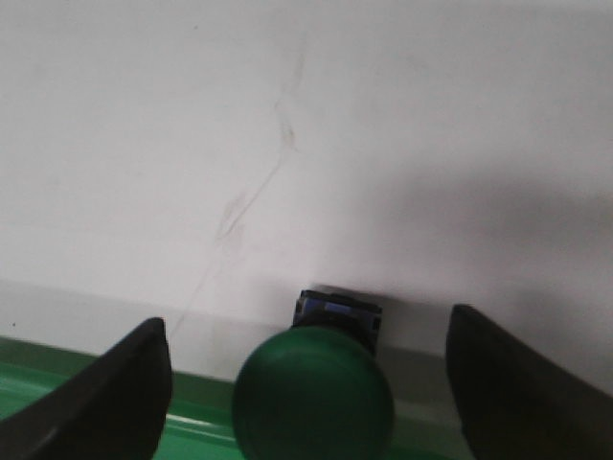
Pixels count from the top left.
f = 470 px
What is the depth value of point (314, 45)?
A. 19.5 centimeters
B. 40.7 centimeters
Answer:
A
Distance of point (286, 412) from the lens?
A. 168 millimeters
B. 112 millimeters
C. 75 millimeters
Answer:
B
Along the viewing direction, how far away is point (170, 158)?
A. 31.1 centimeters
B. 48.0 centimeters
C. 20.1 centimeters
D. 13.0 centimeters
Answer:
C
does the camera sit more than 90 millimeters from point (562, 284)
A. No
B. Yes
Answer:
B
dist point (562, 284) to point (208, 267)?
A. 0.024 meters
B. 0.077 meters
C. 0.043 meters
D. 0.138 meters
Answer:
D
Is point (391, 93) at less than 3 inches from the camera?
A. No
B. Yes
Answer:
A
